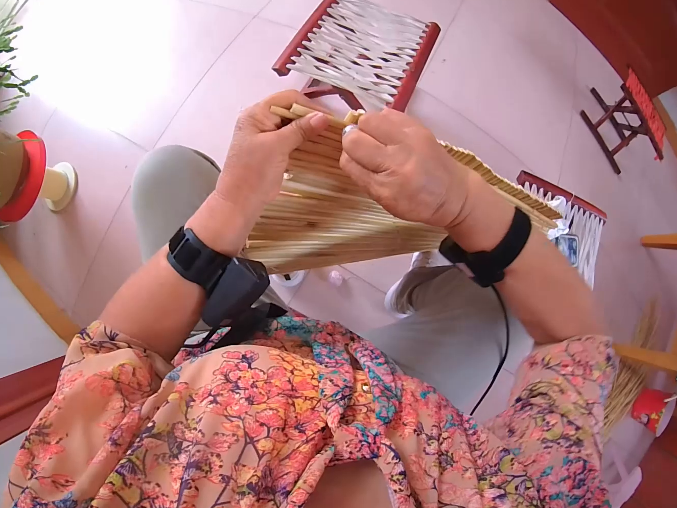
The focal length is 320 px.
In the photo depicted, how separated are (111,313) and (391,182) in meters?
0.266

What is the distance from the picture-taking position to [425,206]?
0.244 meters

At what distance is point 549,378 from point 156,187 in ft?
1.613

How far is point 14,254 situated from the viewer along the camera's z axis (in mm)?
699

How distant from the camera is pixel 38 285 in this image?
2.301ft

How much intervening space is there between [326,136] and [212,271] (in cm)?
15.4

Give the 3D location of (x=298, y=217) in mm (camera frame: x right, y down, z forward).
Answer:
(-51, -47, 404)

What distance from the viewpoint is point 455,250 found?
0.308 metres

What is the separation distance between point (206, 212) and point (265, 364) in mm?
135

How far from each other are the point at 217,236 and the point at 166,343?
0.113 meters

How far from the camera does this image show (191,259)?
0.241 m

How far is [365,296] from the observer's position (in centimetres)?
83.7

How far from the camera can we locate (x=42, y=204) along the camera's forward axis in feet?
2.342

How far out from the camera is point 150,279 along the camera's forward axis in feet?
0.784

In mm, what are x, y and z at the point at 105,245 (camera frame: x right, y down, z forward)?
(-730, -26, 793)

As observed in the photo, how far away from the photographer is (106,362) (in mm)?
192

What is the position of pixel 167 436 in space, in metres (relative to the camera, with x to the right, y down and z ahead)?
(-0.099, 0.114, 0.147)
